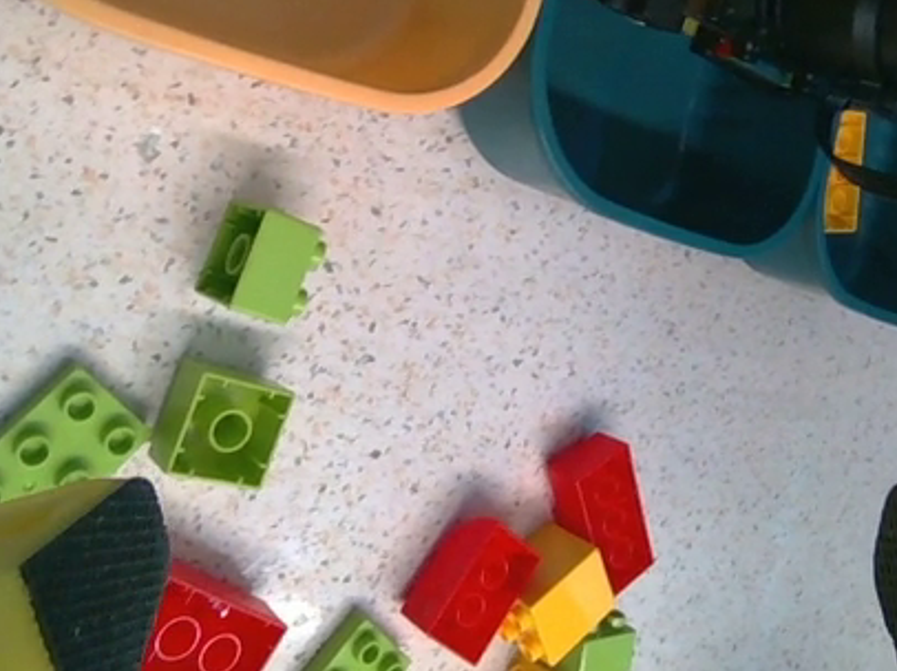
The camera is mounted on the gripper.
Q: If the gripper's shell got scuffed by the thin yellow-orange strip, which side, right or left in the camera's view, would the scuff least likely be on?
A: left
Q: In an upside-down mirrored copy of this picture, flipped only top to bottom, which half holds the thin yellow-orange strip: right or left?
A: right
